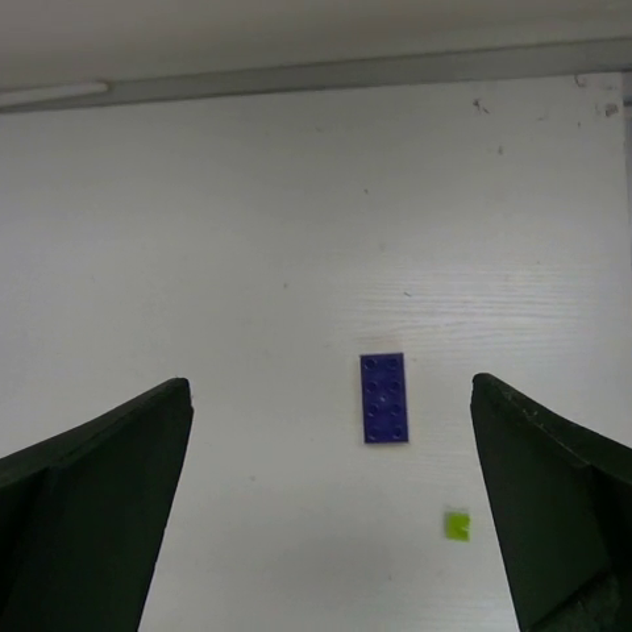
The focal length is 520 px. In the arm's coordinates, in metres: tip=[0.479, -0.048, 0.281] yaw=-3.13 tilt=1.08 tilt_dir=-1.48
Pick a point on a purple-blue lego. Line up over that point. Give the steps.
Purple-blue lego: at (382, 369)
Spot straight below the gripper: (391, 409)
Error right in the image: about -0.006 m
Error up in the image: about 0.028 m
Image right, in the arm's axes = (cos(yaw), sin(yaw)) = (cos(-3.13), sin(-3.13)) = (-1.000, -0.012)
Image up, in the arm's axes = (-sin(yaw), cos(yaw)) = (0.012, -1.000)
Move = error right * image right + error up * image up = -0.006 * (-1.000, -0.012) + 0.028 * (0.012, -1.000) = (0.006, -0.028) m
New position = tip + move = (0.479, -0.048) + (0.006, -0.028) = (0.485, -0.076) m
Length of the move = sqrt(0.006^2 + (-0.028)^2) = 0.029 m
Lined up before moving (within 0.02 m)? 0.029 >= 0.02, so no
